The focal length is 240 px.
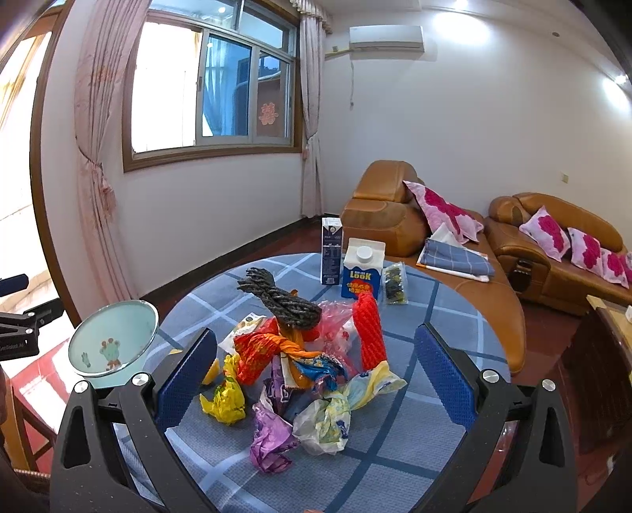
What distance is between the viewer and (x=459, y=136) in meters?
1.937

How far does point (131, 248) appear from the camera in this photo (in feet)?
3.687

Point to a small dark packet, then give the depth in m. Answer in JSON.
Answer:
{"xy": [395, 284], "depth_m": 0.485}

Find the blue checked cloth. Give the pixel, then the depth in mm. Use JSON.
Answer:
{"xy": [435, 316], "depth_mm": 404}

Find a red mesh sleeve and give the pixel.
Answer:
(369, 336)

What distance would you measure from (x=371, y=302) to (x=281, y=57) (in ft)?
8.622

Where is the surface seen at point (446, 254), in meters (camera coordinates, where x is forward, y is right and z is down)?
(1.104, 0.678, -0.020)

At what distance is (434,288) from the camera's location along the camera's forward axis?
0.484m

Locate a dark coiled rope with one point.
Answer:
(283, 302)

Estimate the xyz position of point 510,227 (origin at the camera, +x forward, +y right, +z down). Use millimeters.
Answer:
(1597, 1715, -276)

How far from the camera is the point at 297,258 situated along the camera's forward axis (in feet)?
2.012

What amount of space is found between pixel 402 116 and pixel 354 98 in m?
0.585

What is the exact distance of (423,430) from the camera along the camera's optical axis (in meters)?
0.207

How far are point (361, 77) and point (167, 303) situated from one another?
9.432 ft

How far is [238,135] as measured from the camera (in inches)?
68.75

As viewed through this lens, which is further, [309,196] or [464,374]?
[309,196]

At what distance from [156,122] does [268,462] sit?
1661mm

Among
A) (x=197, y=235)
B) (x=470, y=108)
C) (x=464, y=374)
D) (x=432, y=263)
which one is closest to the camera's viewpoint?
(x=464, y=374)

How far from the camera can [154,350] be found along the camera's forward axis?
0.972 feet

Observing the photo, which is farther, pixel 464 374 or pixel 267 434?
pixel 267 434

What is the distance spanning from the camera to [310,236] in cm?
260.6
